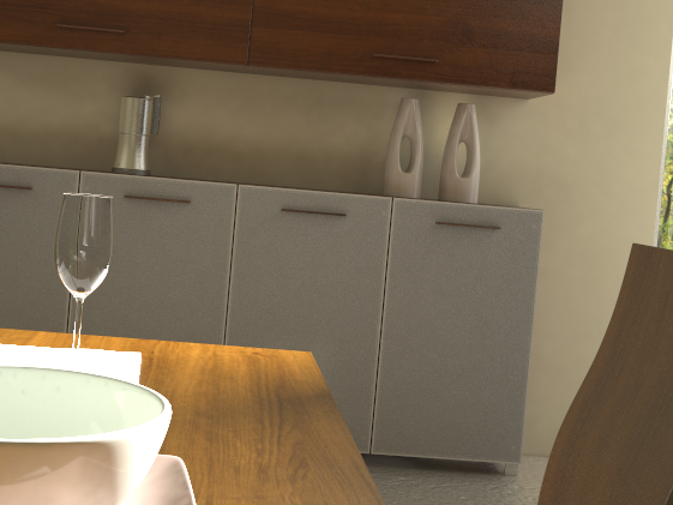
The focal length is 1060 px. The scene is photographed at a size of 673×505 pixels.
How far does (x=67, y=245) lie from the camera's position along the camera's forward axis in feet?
4.22

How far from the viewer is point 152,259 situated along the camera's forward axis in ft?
12.8

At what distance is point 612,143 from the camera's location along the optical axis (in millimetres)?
4405

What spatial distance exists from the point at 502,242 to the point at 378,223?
0.47m

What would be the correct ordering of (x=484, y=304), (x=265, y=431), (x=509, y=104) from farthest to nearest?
(x=509, y=104)
(x=484, y=304)
(x=265, y=431)

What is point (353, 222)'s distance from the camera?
3971 mm

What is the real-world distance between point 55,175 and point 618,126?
7.43ft

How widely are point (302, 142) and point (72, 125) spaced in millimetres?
921

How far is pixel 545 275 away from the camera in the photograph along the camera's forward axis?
14.5ft

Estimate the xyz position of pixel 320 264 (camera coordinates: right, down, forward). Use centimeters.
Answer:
(-6, 4, 397)

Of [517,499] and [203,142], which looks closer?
[517,499]

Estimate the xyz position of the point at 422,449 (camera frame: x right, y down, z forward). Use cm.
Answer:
(32, 74, 407)

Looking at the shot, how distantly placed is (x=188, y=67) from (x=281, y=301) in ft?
3.32

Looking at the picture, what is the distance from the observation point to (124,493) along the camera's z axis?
2.31 ft

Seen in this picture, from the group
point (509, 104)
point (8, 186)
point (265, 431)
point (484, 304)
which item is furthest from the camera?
point (509, 104)

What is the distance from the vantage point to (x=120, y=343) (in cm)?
163

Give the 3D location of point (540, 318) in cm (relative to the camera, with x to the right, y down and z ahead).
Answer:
(83, 27, 443)

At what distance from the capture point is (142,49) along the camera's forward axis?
3836mm

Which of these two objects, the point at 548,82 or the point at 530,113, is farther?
the point at 530,113

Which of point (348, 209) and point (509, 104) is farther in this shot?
point (509, 104)

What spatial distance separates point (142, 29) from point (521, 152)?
1.61 meters

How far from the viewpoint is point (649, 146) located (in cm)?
442

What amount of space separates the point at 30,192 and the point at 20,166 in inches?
4.0
